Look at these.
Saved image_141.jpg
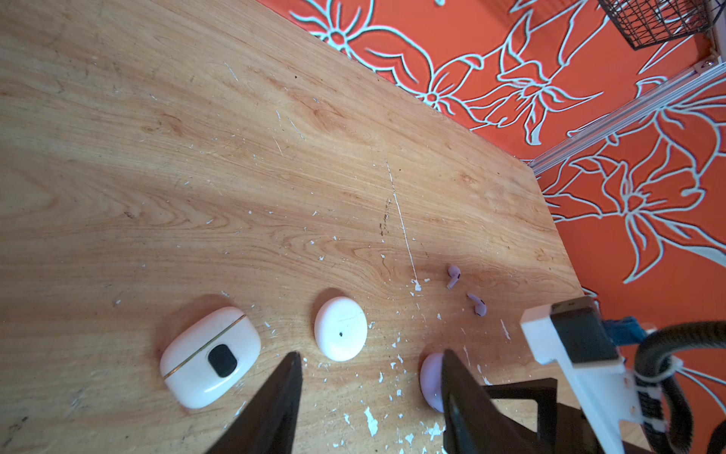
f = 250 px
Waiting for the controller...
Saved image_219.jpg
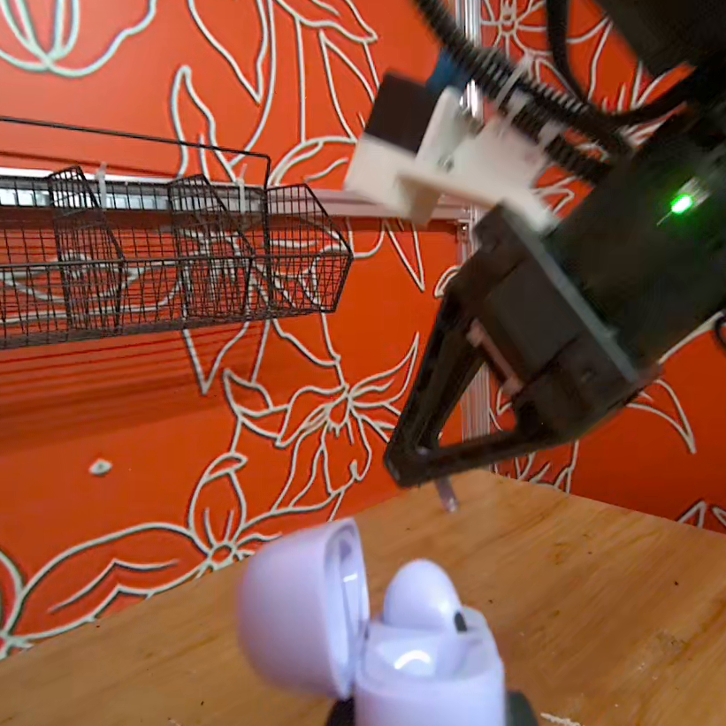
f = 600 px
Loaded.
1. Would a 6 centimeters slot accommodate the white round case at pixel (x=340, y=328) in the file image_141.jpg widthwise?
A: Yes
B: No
A
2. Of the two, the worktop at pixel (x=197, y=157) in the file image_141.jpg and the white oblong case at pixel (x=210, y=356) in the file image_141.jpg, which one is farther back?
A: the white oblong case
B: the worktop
B
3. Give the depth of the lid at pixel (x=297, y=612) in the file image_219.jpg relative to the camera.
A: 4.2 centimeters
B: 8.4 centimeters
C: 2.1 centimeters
B
